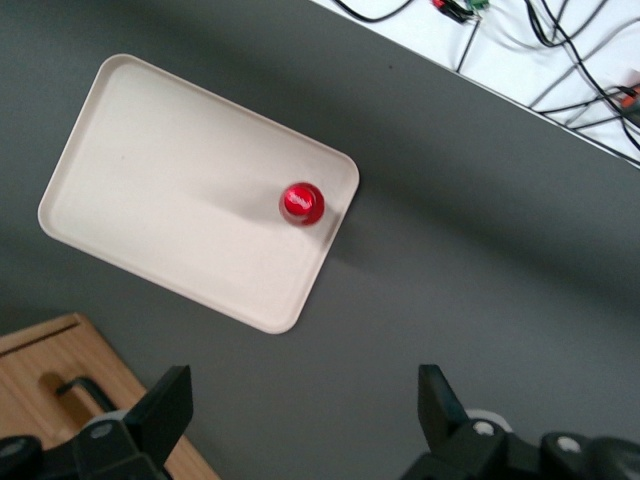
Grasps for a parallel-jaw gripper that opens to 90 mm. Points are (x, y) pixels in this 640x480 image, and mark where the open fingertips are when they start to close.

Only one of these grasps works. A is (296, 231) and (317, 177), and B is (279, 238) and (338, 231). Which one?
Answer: A

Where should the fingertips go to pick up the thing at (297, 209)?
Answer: [[273, 211], [331, 198]]

